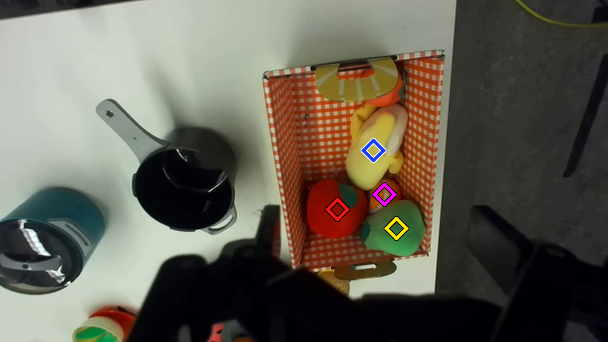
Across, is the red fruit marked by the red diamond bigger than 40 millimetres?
Yes
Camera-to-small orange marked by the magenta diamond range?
469 millimetres
